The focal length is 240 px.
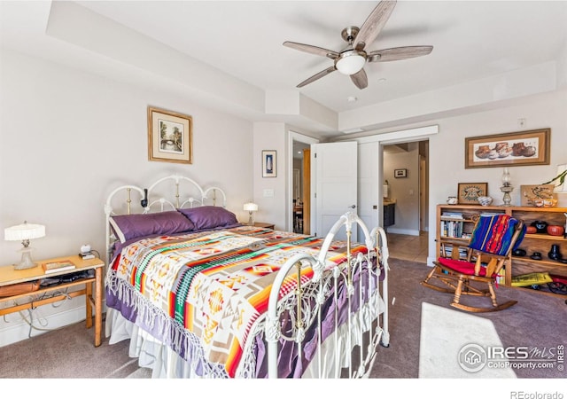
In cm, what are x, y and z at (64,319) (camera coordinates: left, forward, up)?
(199, 219, -109)

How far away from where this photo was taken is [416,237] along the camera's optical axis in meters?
6.20

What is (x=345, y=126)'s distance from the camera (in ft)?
14.5

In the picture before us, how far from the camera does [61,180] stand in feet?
7.18

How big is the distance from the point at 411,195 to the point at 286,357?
657 cm

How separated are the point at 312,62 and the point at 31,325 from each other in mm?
3671

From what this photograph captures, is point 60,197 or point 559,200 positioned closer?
point 60,197

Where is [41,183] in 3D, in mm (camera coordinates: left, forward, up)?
(2091, 2088, 141)

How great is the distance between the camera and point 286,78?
3.18 metres

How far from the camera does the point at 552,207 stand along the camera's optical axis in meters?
2.90

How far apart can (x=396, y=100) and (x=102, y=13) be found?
3.77m

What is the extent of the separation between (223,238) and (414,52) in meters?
2.23

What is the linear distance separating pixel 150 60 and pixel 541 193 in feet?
15.7

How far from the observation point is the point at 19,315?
1990 mm

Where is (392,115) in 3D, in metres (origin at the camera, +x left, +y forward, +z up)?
(-1.75, 3.89, 1.35)

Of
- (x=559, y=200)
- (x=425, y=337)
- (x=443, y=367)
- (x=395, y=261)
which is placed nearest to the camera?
(x=443, y=367)

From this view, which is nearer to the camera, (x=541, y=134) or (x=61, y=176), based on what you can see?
(x=61, y=176)

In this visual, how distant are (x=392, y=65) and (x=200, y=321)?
321cm

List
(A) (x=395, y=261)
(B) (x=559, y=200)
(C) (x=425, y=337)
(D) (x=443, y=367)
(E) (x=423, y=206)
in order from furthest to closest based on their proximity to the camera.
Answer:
(E) (x=423, y=206) → (A) (x=395, y=261) → (B) (x=559, y=200) → (C) (x=425, y=337) → (D) (x=443, y=367)

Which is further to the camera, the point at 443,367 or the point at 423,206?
the point at 423,206

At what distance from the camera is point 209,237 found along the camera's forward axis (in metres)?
2.24

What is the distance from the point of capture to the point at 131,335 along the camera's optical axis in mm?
1822

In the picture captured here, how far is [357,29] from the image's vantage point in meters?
2.14
